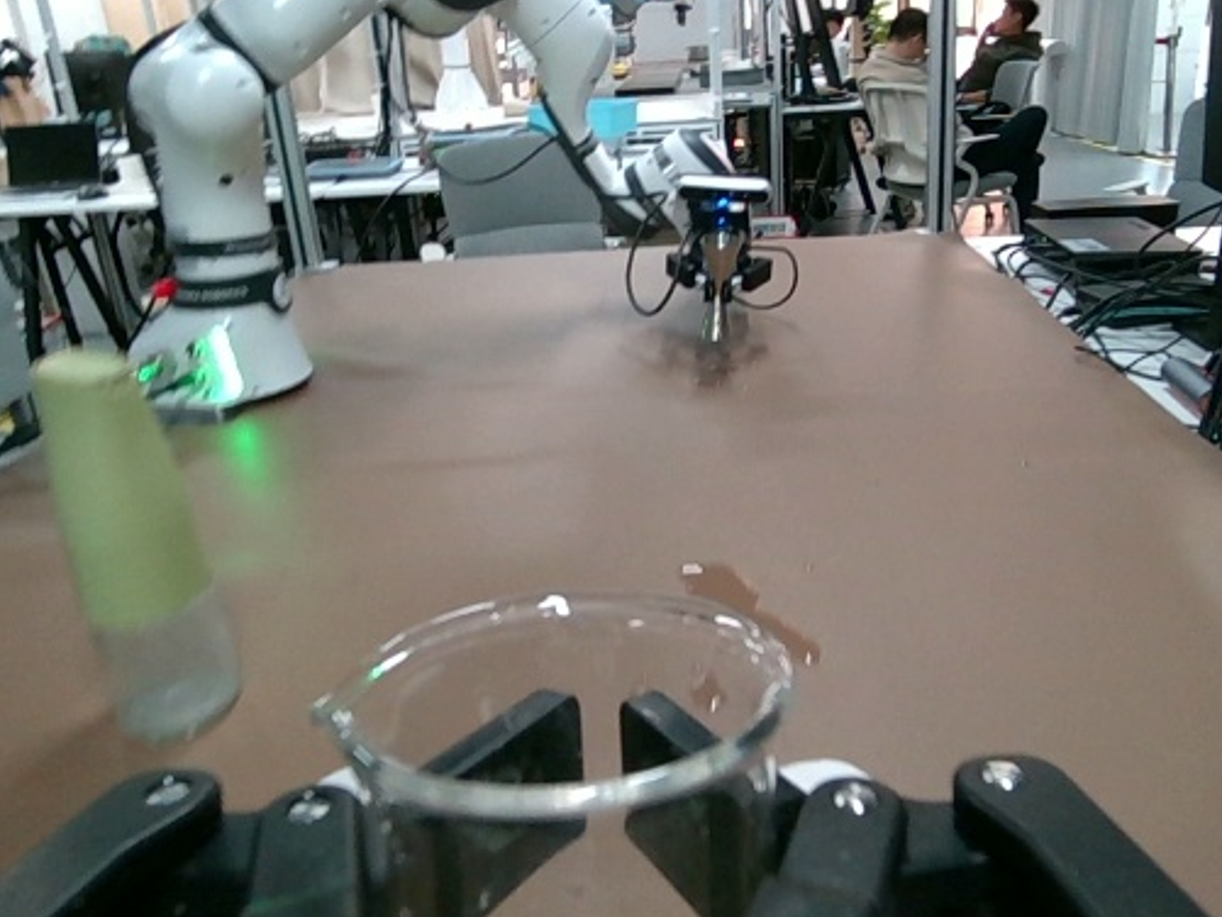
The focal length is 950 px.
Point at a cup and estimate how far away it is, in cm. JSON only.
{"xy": [557, 752], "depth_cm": 13.8}
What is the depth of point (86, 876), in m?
0.089
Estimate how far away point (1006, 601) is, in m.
0.656
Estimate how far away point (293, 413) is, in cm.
106.6
